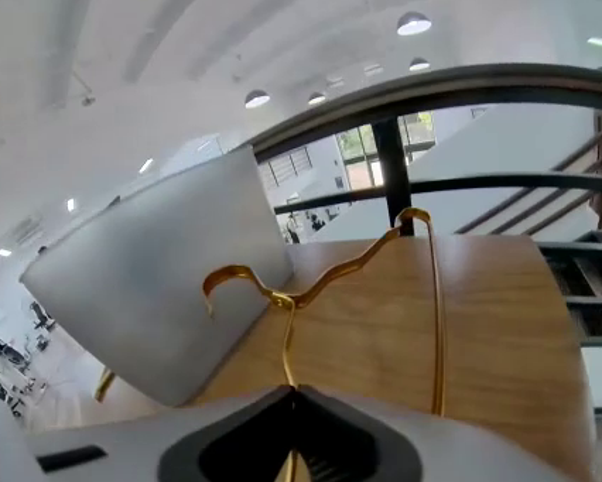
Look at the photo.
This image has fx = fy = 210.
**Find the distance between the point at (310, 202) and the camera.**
The depth is 67.2 centimetres.

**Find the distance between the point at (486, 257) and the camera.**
The depth is 27.4 centimetres.

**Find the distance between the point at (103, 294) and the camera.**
The depth is 15.0 centimetres.

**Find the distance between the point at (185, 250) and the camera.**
The depth is 22.6 centimetres.

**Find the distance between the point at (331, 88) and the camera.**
The depth is 560.7 centimetres.

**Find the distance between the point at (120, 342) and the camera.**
The depth is 15.6 centimetres.

